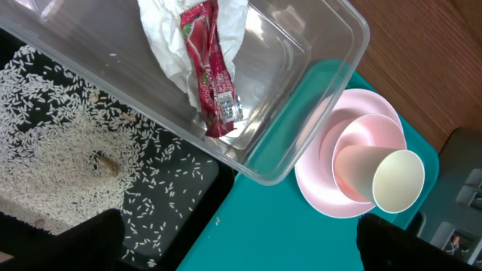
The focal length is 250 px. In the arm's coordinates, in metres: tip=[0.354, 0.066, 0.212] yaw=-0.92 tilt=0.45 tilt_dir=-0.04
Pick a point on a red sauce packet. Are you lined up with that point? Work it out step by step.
Red sauce packet: at (220, 105)
Where the gripper would land: (190, 143)
Error right in the image ~ 0.030 m
Error up in the image ~ 0.046 m
Image right, in the arm's axes = (cos(yaw), sin(yaw)) = (cos(-0.92), sin(-0.92)) = (0.606, -0.796)
Image up, in the arm's axes = (-sin(yaw), cos(yaw)) = (0.796, 0.606)
Move = error right * image right + error up * image up = 0.030 * (0.606, -0.796) + 0.046 * (0.796, 0.606) = (0.055, 0.004) m
Target = tip + move = (0.354, 0.066) + (0.055, 0.004) = (0.409, 0.070) m
Distance to move = sqrt(0.055**2 + 0.004**2) = 0.055 m
Lined up (within 0.02 m)? 0.055 >= 0.02, so no
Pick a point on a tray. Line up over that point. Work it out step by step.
Tray: at (272, 234)
Where the gripper would land: (190, 143)
Error right in the image ~ 0.112 m
Error up in the image ~ -0.135 m
Image right, in the arm's axes = (cos(yaw), sin(yaw)) = (cos(-0.92), sin(-0.92)) = (0.606, -0.796)
Image up, in the arm's axes = (-sin(yaw), cos(yaw)) = (0.796, 0.606)
Move = error right * image right + error up * image up = 0.112 * (0.606, -0.796) + (-0.135) * (0.796, 0.606) = (-0.040, -0.171) m
Target = tip + move = (0.354, 0.066) + (-0.040, -0.171) = (0.314, -0.105) m
Distance to move = sqrt((-0.040)**2 + (-0.171)**2) = 0.176 m
Lined up before the move (within 0.02 m)? 0.176 >= 0.02, so no
